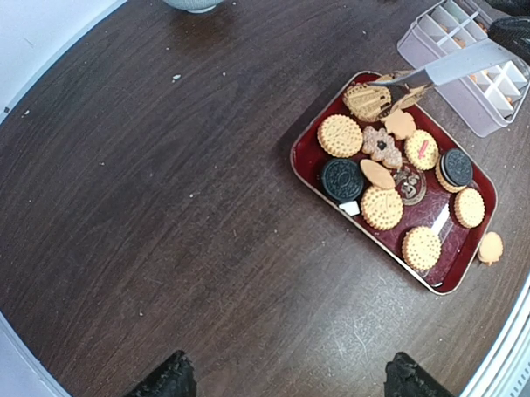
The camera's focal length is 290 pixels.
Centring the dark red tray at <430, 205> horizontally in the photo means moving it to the left.
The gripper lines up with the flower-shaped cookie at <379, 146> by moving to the right.
